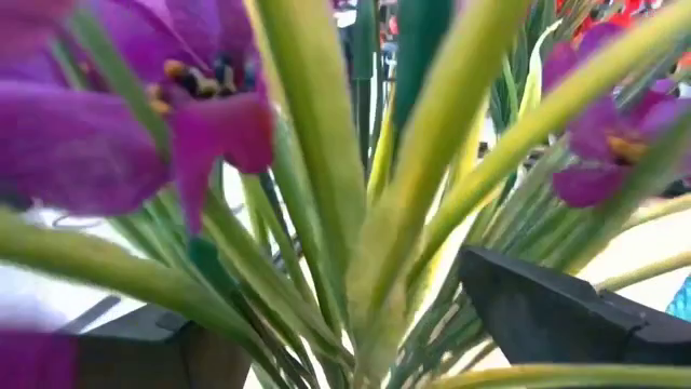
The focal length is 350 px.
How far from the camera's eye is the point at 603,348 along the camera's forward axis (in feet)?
0.203

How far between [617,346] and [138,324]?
82 millimetres

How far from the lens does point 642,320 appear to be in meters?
0.061

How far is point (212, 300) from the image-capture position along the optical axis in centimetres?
6.9

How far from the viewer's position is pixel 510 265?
0.090 m

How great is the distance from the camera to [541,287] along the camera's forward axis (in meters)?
0.078

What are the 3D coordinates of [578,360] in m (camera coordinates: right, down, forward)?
(0.045, 0.032, 0.068)

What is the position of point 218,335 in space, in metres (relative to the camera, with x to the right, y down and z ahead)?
(-0.026, 0.027, 0.069)

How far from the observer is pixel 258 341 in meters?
0.091

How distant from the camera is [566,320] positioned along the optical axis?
7.0 centimetres

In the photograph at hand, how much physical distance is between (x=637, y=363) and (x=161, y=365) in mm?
75

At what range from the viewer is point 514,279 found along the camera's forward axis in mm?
87

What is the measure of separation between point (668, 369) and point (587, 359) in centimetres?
1.6

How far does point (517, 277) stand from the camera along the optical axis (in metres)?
0.086

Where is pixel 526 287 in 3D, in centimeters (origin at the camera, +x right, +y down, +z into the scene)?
(4.2, 2.1, 8.3)

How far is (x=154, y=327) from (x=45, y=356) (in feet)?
0.078
